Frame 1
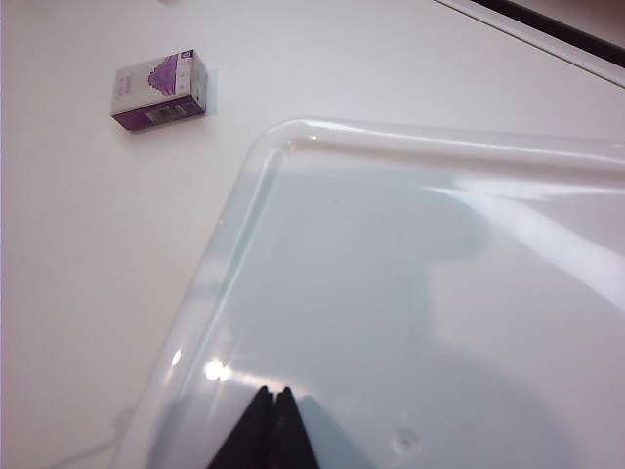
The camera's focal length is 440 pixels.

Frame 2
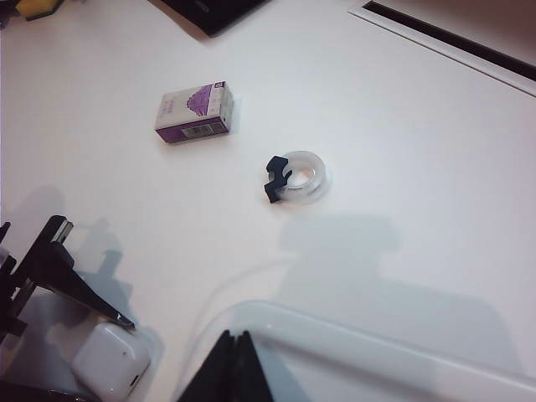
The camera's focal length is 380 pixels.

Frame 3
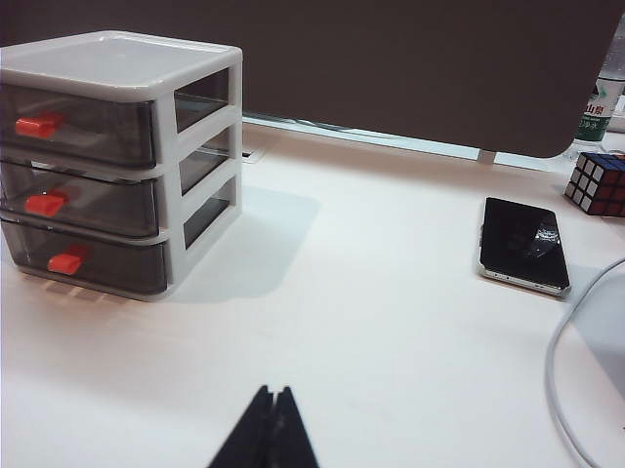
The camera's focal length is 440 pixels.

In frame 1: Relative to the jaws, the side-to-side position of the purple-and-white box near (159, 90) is 131 mm to the left.
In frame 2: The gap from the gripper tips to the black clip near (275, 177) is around 234 mm.
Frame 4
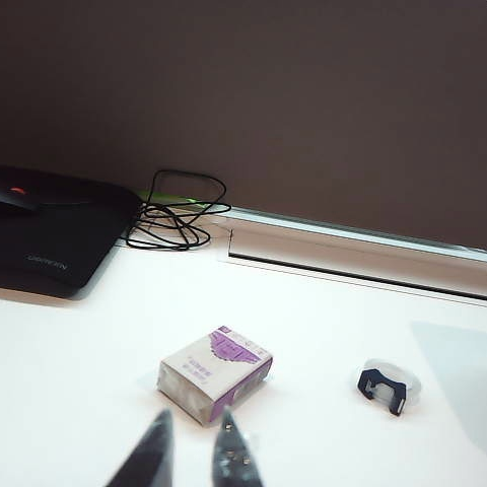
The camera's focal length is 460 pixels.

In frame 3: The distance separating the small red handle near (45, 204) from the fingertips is 253 mm.
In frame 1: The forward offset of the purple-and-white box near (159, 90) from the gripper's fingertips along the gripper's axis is 314 mm.
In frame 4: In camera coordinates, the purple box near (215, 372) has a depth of 339 mm.
